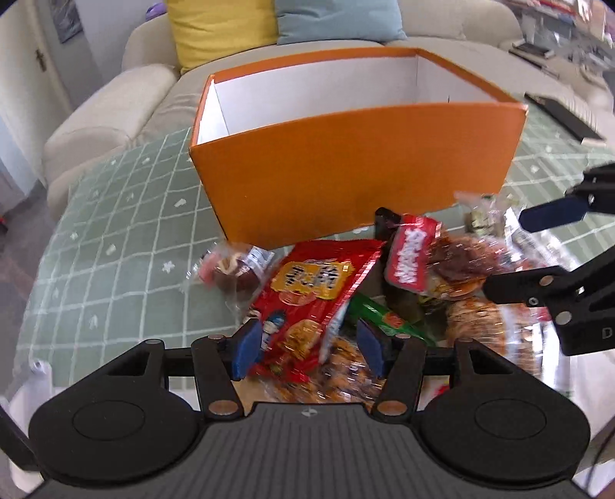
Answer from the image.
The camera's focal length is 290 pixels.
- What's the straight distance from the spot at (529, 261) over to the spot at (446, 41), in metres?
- 1.023 m
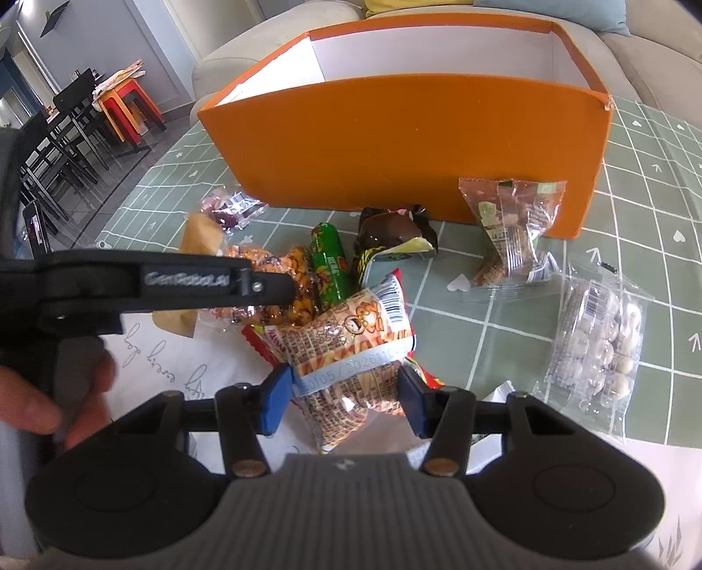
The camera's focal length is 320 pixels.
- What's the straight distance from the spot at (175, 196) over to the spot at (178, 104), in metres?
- 2.188 m
